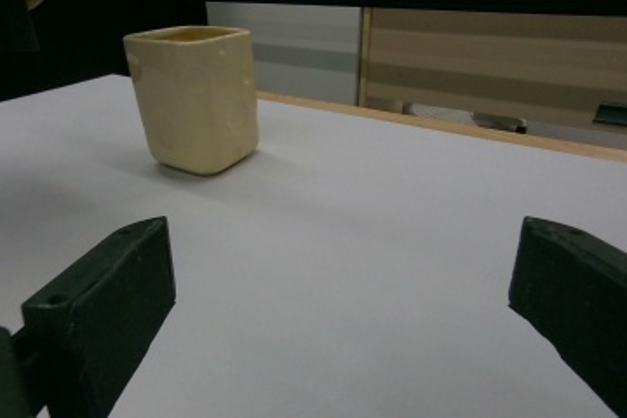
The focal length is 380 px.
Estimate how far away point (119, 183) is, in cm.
32.0
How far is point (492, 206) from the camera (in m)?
0.283
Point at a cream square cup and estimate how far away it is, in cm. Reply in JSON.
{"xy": [197, 94], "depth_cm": 28.5}
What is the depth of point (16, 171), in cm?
34.4
